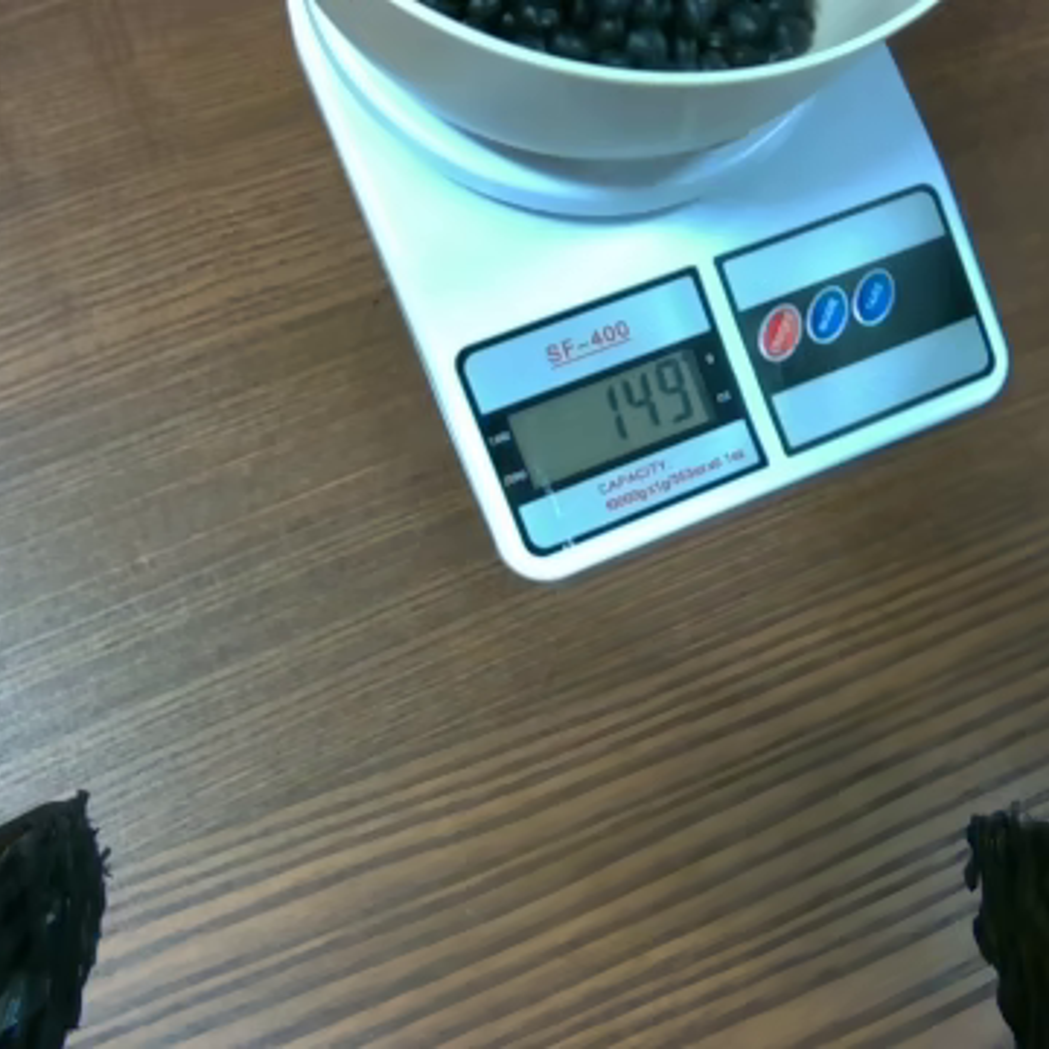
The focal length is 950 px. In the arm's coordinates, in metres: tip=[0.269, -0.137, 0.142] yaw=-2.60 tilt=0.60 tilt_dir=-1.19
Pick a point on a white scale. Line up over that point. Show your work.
White scale: pixel (706, 321)
Going straight down, the gripper lands at: (491, 734)
Error right in the image ≈ 0.052 m
Error up in the image ≈ 0.106 m
Image right, in the arm's axes = (cos(yaw), sin(yaw)) = (cos(-2.60), sin(-2.60)) = (-0.857, -0.516)
Image up, in the arm's axes = (-sin(yaw), cos(yaw)) = (0.516, -0.857)
Move = error right × image right + error up × image up = 0.052 × (-0.857, -0.516) + 0.106 × (0.516, -0.857) = (0.010, -0.118) m
Target = tip + move = (0.269, -0.137) + (0.010, -0.118) = (0.279, -0.255) m
Distance to move = √(0.010² + (-0.118)²) = 0.118 m
Lined up already (within 0.02 m)? 0.118 ≥ 0.02, so no
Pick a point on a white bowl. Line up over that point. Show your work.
White bowl: pixel (543, 103)
Going straight down, the gripper lands at: (491, 734)
Error right in the image ≈ 0.003 m
Error up in the image ≈ 0.122 m
Image right, in the arm's axes = (cos(yaw), sin(yaw)) = (cos(-2.60), sin(-2.60)) = (-0.857, -0.516)
Image up, in the arm's axes = (-sin(yaw), cos(yaw)) = (0.516, -0.857)
Move = error right × image right + error up × image up = 0.003 × (-0.857, -0.516) + 0.122 × (0.516, -0.857) = (0.060, -0.106) m
Target = tip + move = (0.269, -0.137) + (0.060, -0.106) = (0.329, -0.243) m
Distance to move = √(0.060² + (-0.106)²) = 0.122 m
Lined up already (within 0.02 m)? 0.122 ≥ 0.02, so no
